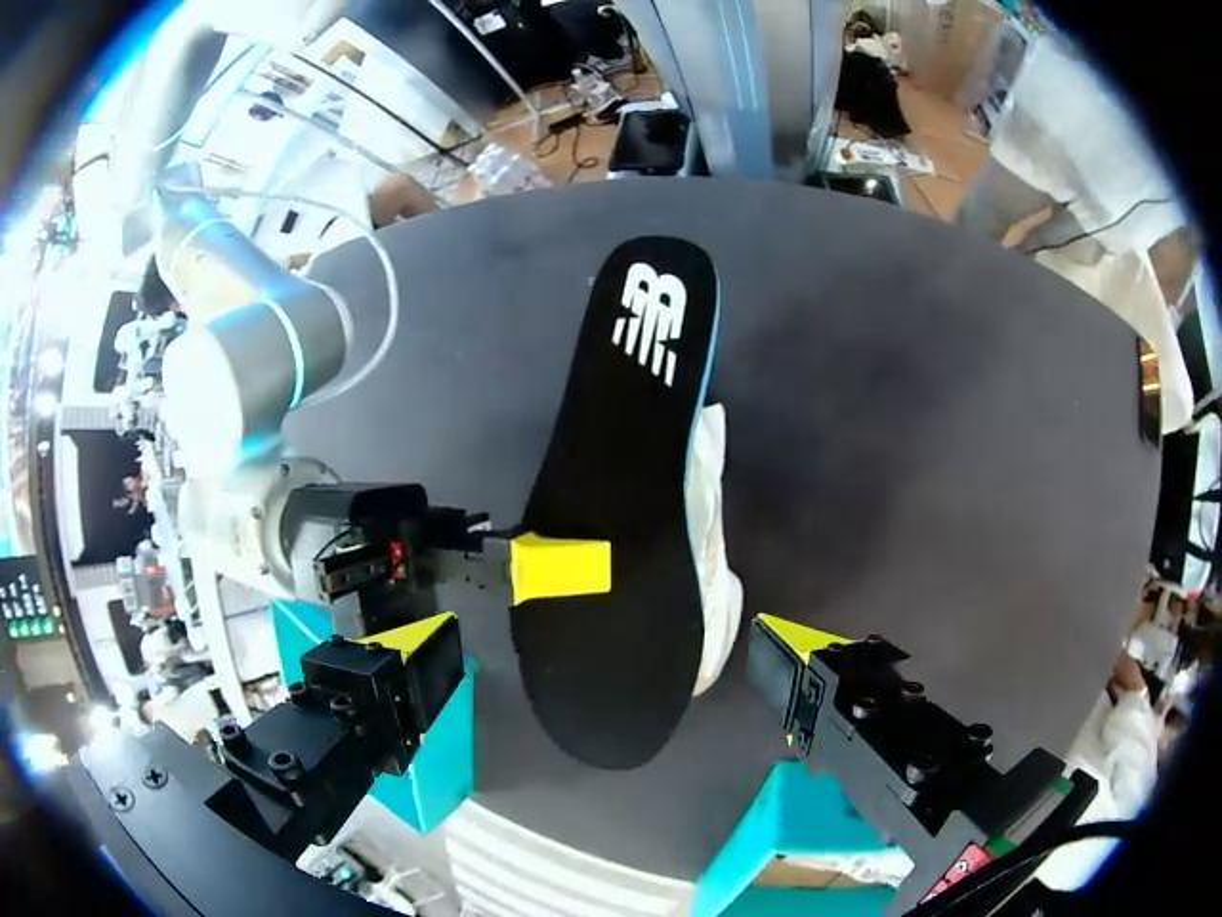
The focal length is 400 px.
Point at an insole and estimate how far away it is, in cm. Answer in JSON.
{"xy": [608, 663], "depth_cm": 16.4}
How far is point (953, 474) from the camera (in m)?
0.292
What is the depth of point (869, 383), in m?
0.324
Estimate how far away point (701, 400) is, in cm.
15.9
